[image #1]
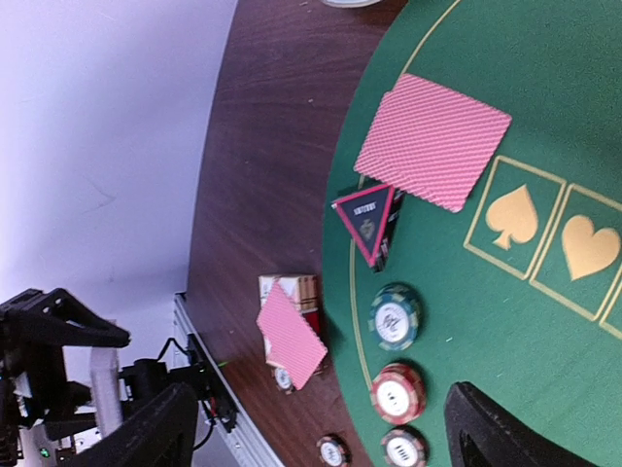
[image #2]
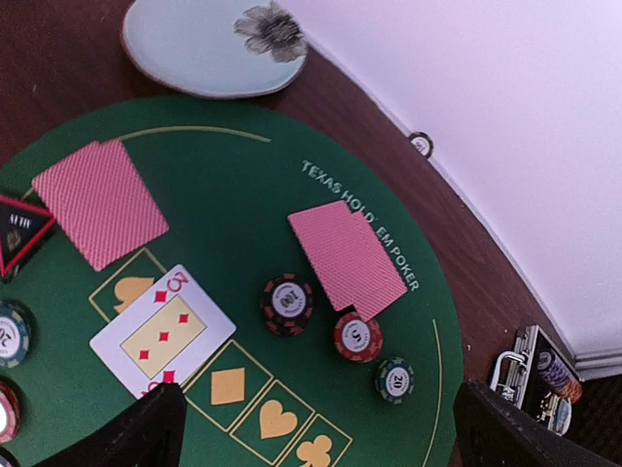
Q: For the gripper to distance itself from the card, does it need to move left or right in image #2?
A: right
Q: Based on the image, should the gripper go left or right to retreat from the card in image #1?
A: left
